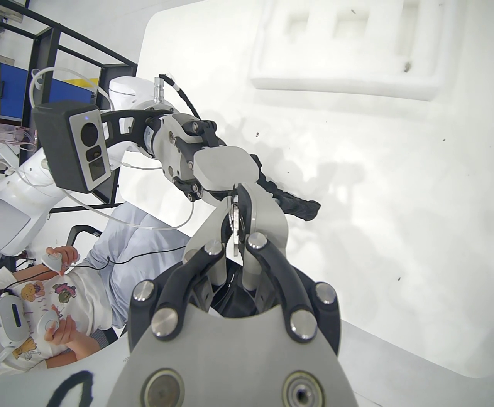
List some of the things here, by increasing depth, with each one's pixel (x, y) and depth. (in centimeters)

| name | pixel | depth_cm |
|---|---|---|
| white foam block | [398, 48] | 24.9 |
| black chair | [105, 338] | 75.6 |

